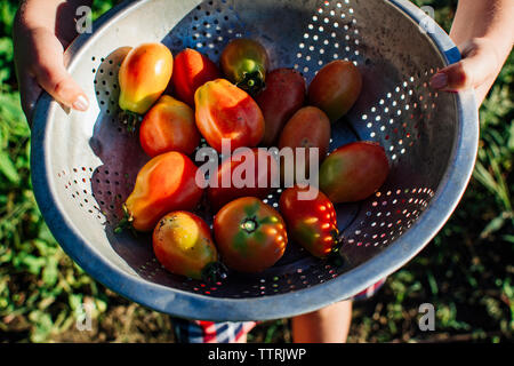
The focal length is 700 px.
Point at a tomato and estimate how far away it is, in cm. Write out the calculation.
Position in the image: (163, 190)
Edge pixels: (129, 221), (192, 161)
Size in pixels = sqrt((192 - 129)^2 + (221 - 161)^2) = 87 px
Real size: about 6.8 cm
Depth = focal length * real size / size in pixels = 700 * 6.8 / 87 = 54.7 cm
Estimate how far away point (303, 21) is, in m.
0.63
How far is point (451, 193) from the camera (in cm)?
47.9
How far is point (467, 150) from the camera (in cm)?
49.1
